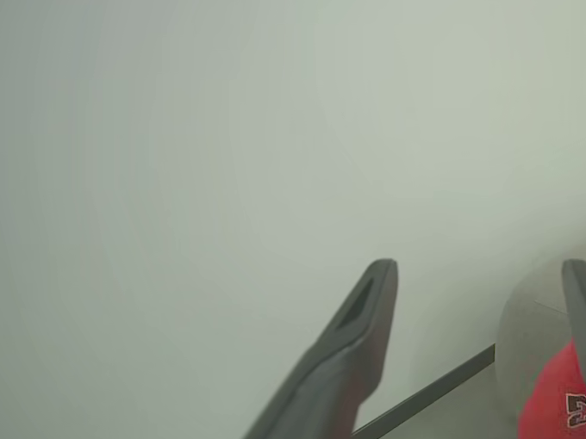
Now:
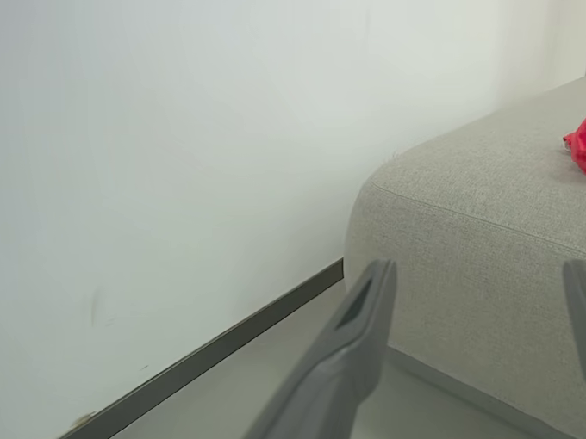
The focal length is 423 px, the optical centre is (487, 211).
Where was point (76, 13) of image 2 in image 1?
[329, 182]
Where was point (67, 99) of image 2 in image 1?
[321, 236]
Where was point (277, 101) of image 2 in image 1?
[446, 221]
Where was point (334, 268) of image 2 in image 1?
[486, 354]
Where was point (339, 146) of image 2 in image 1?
[491, 250]
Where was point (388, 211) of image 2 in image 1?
[527, 314]
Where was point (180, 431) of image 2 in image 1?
out of view
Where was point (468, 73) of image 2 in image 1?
out of view
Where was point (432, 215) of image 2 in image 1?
[562, 320]
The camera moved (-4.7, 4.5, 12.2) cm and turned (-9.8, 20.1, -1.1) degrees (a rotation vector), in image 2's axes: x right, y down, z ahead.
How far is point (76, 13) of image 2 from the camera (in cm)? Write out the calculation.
In image 1: (329, 182)
Lens distortion: too large to triangulate
Estimated depth ≈ 40.0 cm
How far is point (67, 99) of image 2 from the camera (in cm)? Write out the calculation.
In image 1: (321, 236)
Lens distortion: too large to triangulate
Estimated depth ≈ 41.3 cm
